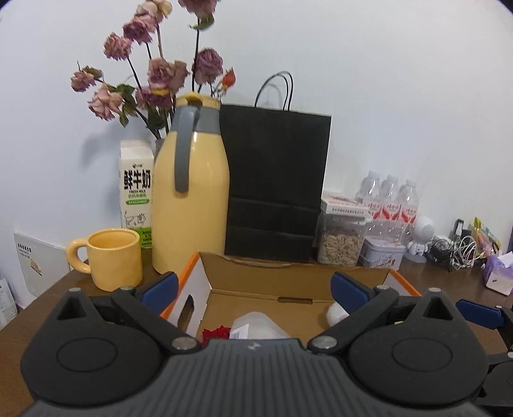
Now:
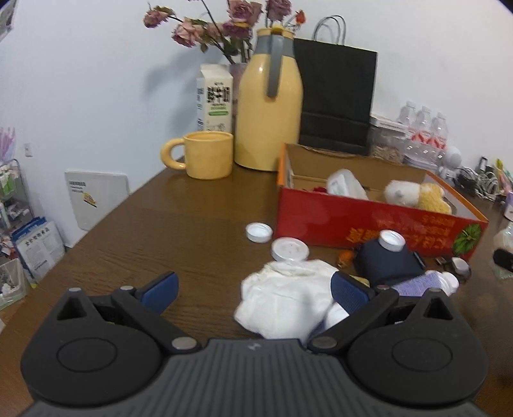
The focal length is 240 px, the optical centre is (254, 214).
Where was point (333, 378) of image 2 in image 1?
on the gripper
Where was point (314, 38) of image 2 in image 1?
[256, 102]
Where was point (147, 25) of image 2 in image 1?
[74, 88]
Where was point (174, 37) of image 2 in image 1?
[90, 108]
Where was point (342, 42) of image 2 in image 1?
[288, 106]
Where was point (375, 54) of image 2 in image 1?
[328, 118]
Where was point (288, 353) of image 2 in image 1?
on the gripper
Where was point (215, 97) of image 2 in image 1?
[133, 182]
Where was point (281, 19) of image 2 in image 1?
[210, 81]
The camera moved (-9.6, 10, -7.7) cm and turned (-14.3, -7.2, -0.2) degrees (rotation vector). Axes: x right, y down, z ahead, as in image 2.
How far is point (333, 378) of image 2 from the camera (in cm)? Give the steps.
In image 1: it moves with the camera, so can't triangulate
Estimated depth ≈ 4.5 cm
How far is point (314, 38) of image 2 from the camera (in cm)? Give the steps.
In image 1: (256, 102)
Lens distortion: too large to triangulate
Estimated depth ≈ 52.9 cm
